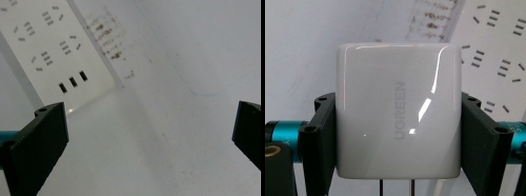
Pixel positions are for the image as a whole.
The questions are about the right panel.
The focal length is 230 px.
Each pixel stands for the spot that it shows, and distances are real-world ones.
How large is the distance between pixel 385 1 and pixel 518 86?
0.534 ft

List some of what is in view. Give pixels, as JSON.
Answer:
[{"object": "white charger", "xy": [397, 109]}]

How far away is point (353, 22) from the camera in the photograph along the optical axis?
0.848 feet

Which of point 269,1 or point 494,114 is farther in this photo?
point 269,1

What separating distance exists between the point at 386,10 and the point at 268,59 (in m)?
0.146

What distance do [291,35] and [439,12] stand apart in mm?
169

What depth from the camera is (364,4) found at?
26.1 cm

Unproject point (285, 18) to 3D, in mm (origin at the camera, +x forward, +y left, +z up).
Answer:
(260, 129, 93)

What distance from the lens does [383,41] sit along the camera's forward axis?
0.840 ft

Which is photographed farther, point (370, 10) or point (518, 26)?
point (370, 10)

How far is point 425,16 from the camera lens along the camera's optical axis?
0.259 meters

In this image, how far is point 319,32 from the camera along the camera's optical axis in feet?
0.845

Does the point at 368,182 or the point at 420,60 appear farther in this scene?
the point at 368,182

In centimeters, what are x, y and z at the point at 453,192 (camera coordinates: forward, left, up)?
(23.7, -6.0, -9.7)

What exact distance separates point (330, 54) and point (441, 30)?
0.125m

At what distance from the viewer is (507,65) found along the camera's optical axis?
22.4 cm

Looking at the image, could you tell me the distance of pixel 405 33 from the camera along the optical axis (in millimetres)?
257

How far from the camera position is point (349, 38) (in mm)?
256
